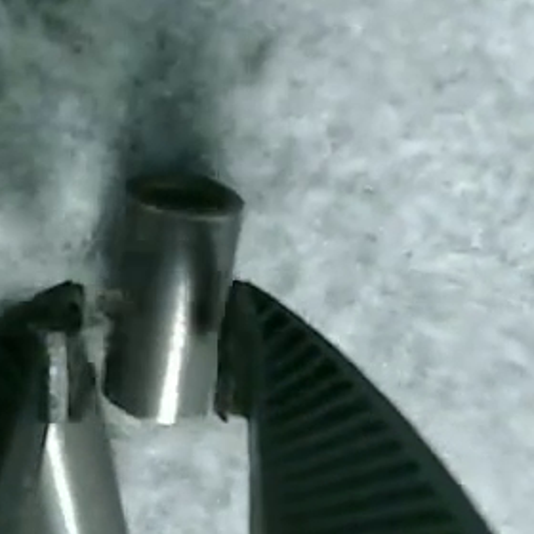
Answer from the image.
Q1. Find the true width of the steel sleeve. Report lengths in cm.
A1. 1.7

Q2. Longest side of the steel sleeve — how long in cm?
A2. 3.6

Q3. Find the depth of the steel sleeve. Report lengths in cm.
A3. 12.3

